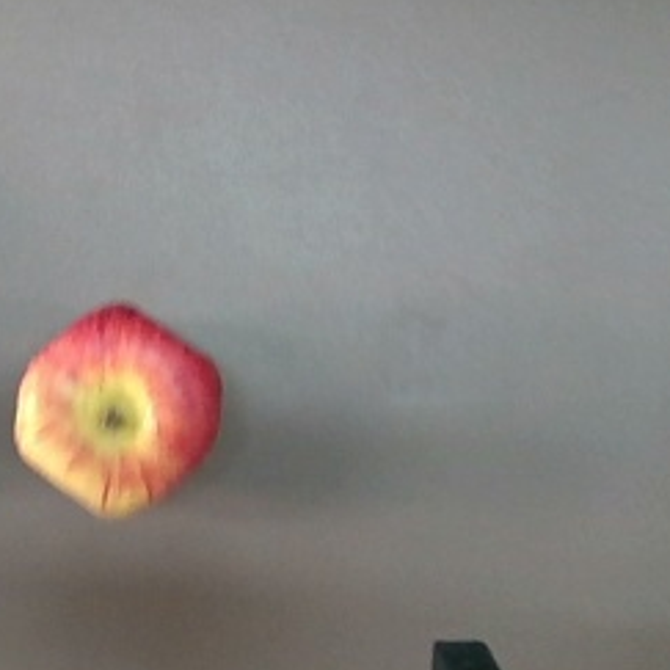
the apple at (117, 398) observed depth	34.4 centimeters
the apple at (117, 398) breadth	6.3 centimeters
